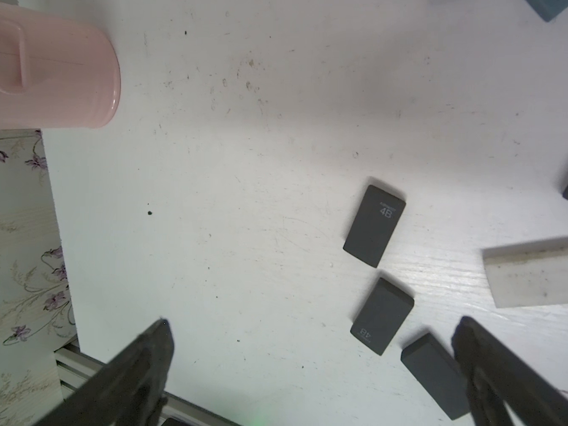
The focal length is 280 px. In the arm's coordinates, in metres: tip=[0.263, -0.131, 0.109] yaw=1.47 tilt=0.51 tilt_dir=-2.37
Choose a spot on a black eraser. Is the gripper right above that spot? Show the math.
Black eraser: pixel (382, 206)
Where the gripper would land: (372, 236)
Error right in the picture ≈ 0.006 m
Error up in the picture ≈ 0.019 m
Picture right, in the arm's axes = (cos(yaw), sin(yaw)) = (cos(1.47), sin(1.47)) = (0.101, 0.995)
Picture up, in the arm's axes = (-sin(yaw), cos(yaw)) = (-0.995, 0.101)
Move = error right * picture right + error up * picture up = 0.006 * (0.101, 0.995) + 0.019 * (-0.995, 0.101) = (-0.018, 0.008) m
Target = tip + move = (0.263, -0.131) + (-0.018, 0.008) = (0.245, -0.123) m
Distance to move = sqrt((-0.018)^2 + 0.008^2) = 0.01970 m
Lined up (within 0.02 m)? 0.01970 < 0.02, so yes
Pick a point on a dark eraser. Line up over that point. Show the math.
Dark eraser: pixel (387, 307)
Where the gripper would land: (372, 236)
Error right in the picture ≈ 0.011 m
Error up in the picture ≈ -0.044 m
Picture right, in the arm's axes = (cos(yaw), sin(yaw)) = (cos(1.47), sin(1.47)) = (0.101, 0.995)
Picture up, in the arm's axes = (-sin(yaw), cos(yaw)) = (-0.995, 0.101)
Move = error right * picture right + error up * picture up = 0.011 * (0.101, 0.995) + (-0.044) * (-0.995, 0.101) = (0.045, 0.007) m
Target = tip + move = (0.263, -0.131) + (0.045, 0.007) = (0.308, -0.124) m
Distance to move = sqrt(0.045^2 + 0.007^2) = 0.046 m
Lined up before the move (within 0.02 m)? 0.046 >= 0.02, so no
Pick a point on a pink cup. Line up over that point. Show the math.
Pink cup: pixel (13, 67)
Where the gripper would land: (372, 236)
Error right in the picture ≈ -0.232 m
Error up in the picture ≈ 0.102 m
Picture right, in the arm's axes = (cos(yaw), sin(yaw)) = (cos(1.47), sin(1.47)) = (0.101, 0.995)
Picture up, in the arm's axes = (-sin(yaw), cos(yaw)) = (-0.995, 0.101)
Move = error right * picture right + error up * picture up = -0.232 * (0.101, 0.995) + 0.102 * (-0.995, 0.101) = (-0.125, -0.221) m
Target = tip + move = (0.263, -0.131) + (-0.125, -0.221) = (0.138, -0.352) m
Distance to move = sqrt((-0.125)^2 + (-0.221)^2) = 0.254 m
Lined up before the move (within 0.02 m)? 0.254 >= 0.02, so no
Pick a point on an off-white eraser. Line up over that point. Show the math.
Off-white eraser: pixel (531, 278)
Where the gripper would land: (372, 236)
Error right in the picture ≈ 0.083 m
Error up in the picture ≈ -0.011 m
Picture right, in the arm's axes = (cos(yaw), sin(yaw)) = (cos(1.47), sin(1.47)) = (0.101, 0.995)
Picture up, in the arm's axes = (-sin(yaw), cos(yaw)) = (-0.995, 0.101)
Move = error right * picture right + error up * picture up = 0.083 * (0.101, 0.995) + (-0.011) * (-0.995, 0.101) = (0.019, 0.081) m
Target = tip + move = (0.263, -0.131) + (0.019, 0.081) = (0.282, -0.050) m
Distance to move = sqrt(0.019^2 + 0.081^2) = 0.083 m
Lined up before the move (within 0.02 m)? 0.083 >= 0.02, so no
